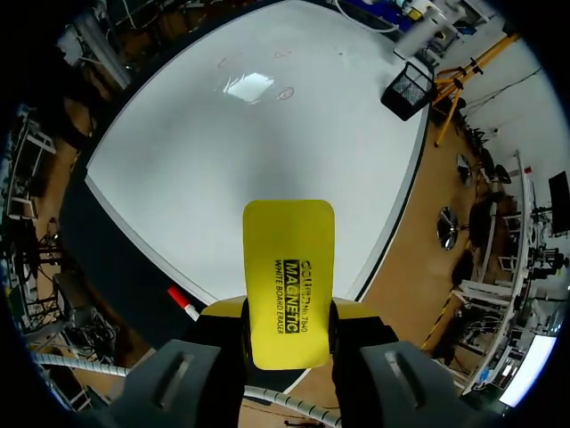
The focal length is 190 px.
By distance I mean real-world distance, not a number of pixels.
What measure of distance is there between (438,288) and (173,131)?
191.4cm

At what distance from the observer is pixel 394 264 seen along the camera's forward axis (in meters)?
1.127

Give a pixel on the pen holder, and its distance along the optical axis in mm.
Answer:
(409, 89), 236 mm

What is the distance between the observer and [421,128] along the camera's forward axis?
314 mm

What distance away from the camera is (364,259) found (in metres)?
0.269

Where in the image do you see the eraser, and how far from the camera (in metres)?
(287, 268), 0.093 metres

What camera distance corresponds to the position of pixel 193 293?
0.233m

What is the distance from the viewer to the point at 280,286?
92mm

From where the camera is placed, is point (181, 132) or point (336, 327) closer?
point (336, 327)

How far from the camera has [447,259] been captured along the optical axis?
3.949 ft

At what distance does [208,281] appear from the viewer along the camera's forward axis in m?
0.238

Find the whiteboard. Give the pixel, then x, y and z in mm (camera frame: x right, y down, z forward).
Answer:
(223,170), at (-95, -68, 253)

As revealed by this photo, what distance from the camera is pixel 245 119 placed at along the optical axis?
0.264 m

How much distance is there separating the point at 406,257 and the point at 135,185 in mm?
1466

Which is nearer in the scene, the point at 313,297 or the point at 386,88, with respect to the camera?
the point at 313,297

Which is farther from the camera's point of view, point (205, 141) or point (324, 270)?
point (205, 141)

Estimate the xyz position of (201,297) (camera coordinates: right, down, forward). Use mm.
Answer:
(-128, 115, 234)

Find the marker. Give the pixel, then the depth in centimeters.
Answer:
(183, 302), 22.5 centimeters

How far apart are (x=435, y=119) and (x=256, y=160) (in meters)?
2.152

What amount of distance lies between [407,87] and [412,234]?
1.208m

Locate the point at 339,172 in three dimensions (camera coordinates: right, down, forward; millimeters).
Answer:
(76, -70, 274)
